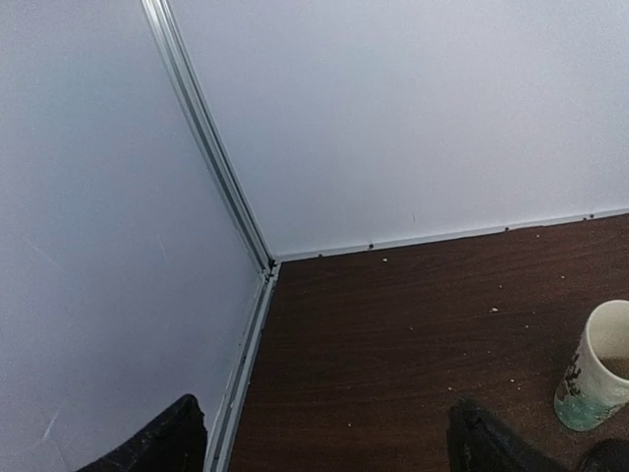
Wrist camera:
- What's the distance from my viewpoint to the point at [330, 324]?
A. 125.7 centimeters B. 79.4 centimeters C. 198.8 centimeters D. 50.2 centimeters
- D.
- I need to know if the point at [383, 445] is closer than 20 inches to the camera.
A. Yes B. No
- A.
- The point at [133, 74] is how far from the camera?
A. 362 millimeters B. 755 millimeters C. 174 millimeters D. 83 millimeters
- A.
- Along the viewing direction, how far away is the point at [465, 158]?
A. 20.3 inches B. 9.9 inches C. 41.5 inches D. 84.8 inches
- A.
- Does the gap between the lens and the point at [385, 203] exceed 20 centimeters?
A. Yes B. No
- A.
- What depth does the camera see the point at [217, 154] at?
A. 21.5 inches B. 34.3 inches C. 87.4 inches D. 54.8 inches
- A.
